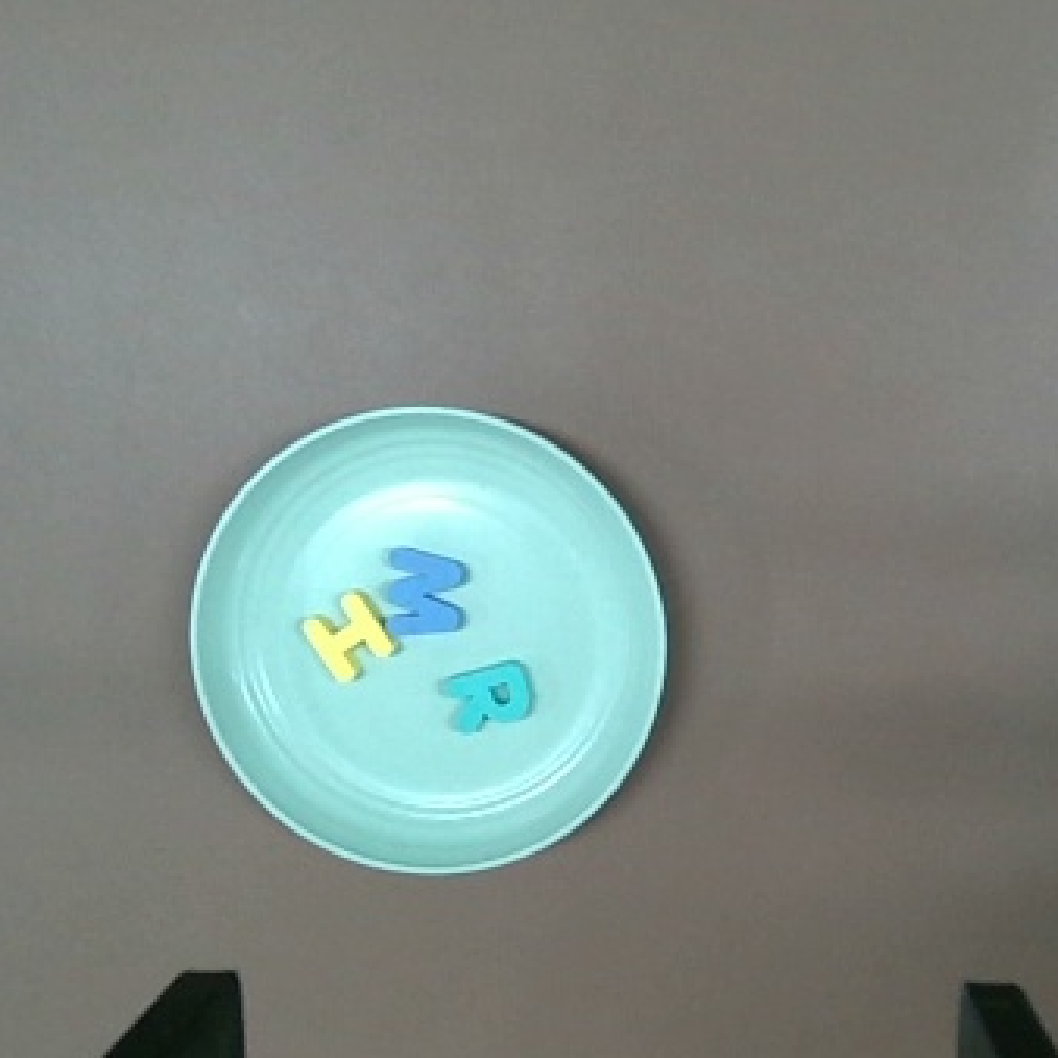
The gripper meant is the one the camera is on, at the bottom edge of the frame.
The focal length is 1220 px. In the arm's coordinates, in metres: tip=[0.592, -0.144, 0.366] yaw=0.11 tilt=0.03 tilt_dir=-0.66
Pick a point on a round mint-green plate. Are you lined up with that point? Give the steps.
Round mint-green plate: at (471, 743)
Going straight down, the gripper lands at: (637, 637)
Error right in the picture: about -0.075 m
Error up in the picture: about -0.046 m
Picture right, in the arm's axes = (cos(yaw), sin(yaw)) = (cos(0.11), sin(0.11)) = (0.994, 0.110)
Picture up, in the arm's axes = (-sin(yaw), cos(yaw)) = (-0.110, 0.994)
Move = error right * picture right + error up * picture up = -0.075 * (0.994, 0.110) + (-0.046) * (-0.110, 0.994) = (-0.069, -0.054) m
New position = tip + move = (0.592, -0.144) + (-0.069, -0.054) = (0.523, -0.198) m
Length of the move = sqrt((-0.069)^2 + (-0.054)^2) = 0.088 m
Lined up (within 0.02 m)? 0.088 >= 0.02, so no
